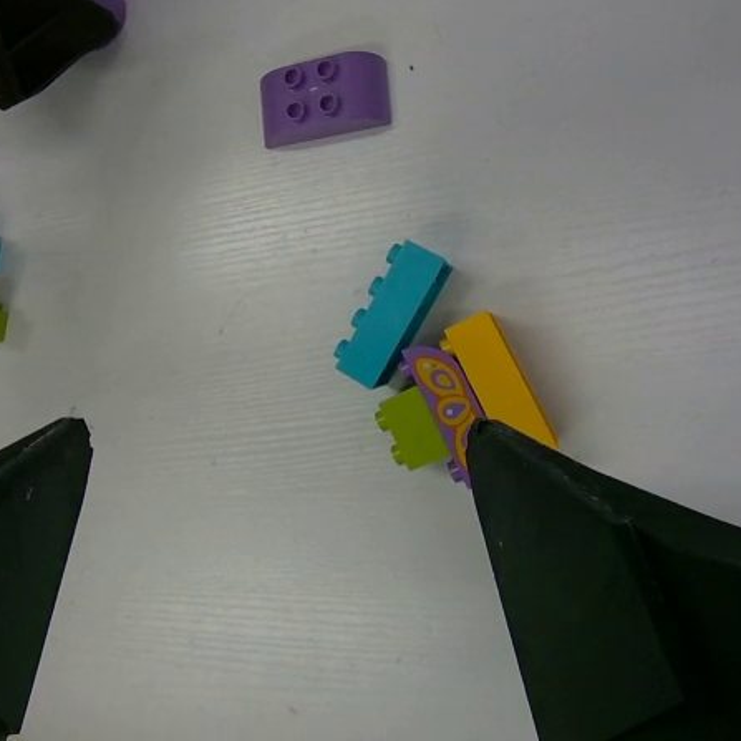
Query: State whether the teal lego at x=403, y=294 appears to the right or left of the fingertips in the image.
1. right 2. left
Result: 1. right
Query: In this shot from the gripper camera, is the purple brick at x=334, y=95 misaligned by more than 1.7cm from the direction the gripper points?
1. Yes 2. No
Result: 1. Yes
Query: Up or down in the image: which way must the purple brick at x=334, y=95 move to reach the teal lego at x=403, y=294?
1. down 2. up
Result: 1. down
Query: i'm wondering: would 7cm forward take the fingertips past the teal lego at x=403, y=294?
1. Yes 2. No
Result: 2. No
